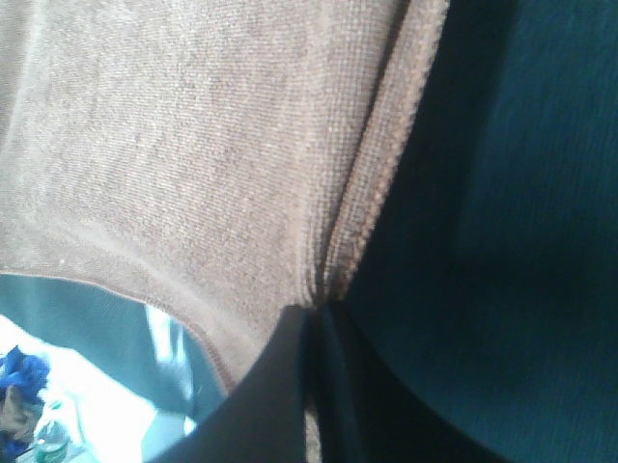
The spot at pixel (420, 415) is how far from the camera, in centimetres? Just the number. 7.2
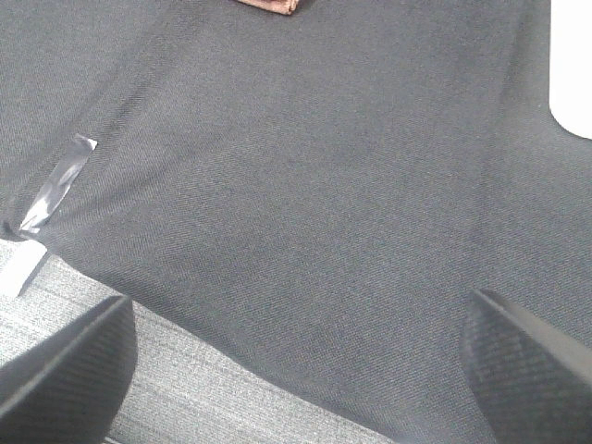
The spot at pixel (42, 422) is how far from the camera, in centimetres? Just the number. 7.8
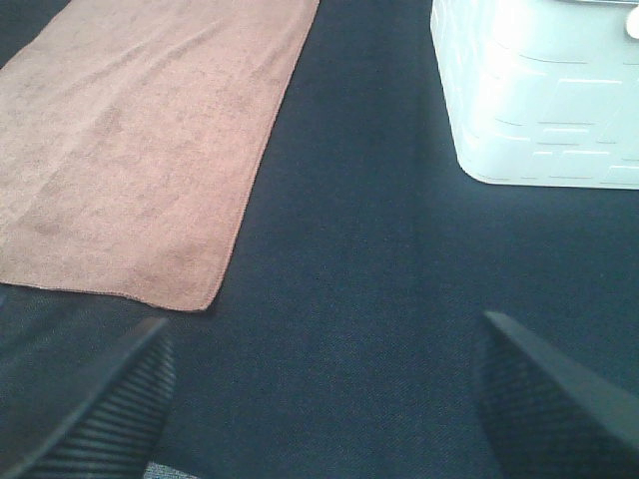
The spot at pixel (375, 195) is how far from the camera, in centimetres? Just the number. 47.1
